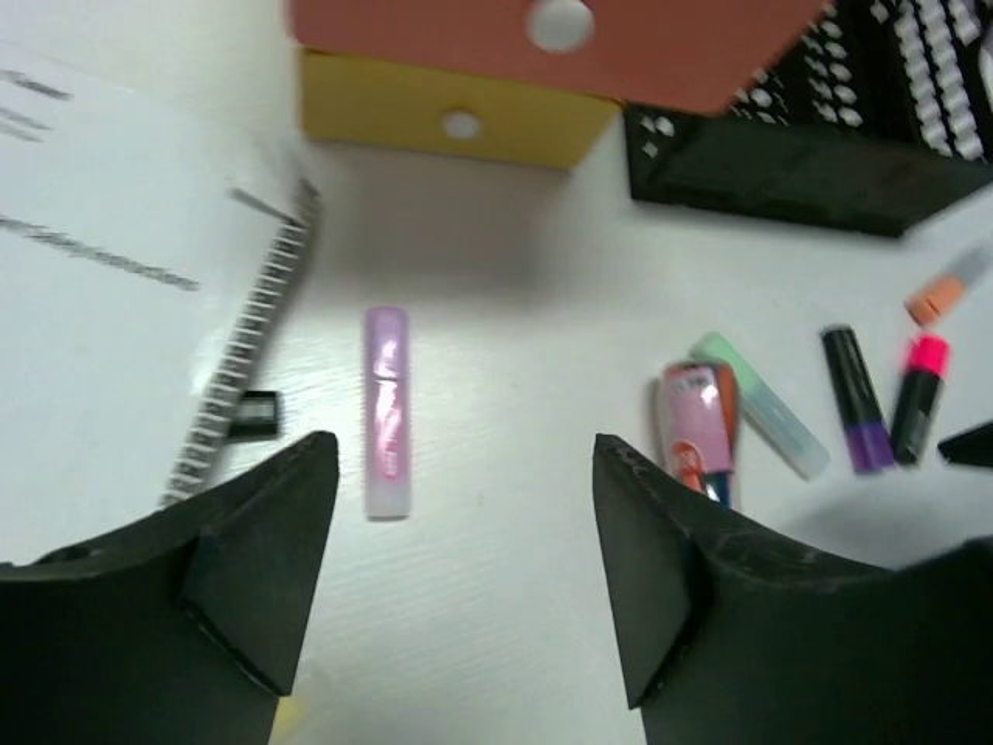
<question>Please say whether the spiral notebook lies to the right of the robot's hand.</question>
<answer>no</answer>
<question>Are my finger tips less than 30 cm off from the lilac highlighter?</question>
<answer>yes</answer>
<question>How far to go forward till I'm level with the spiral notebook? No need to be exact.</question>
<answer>I'd say 13 cm.</answer>
